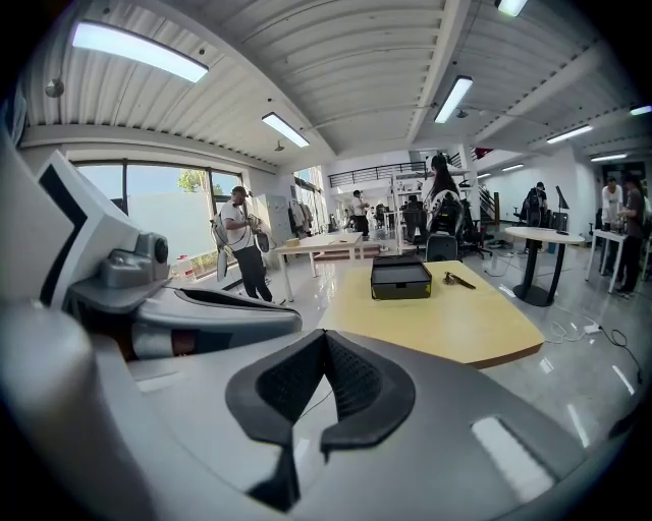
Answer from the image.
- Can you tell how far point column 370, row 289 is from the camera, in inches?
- Estimated at 45.6 inches.
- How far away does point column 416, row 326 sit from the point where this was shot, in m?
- Close to 0.676 metres.
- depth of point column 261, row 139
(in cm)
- Looks like 447.4 centimetres.
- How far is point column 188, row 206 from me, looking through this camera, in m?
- Point column 188, row 206 sits about 3.925 metres away.
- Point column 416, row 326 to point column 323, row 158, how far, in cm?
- Approximately 735.7 centimetres.
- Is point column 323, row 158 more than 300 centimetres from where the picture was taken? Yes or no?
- yes
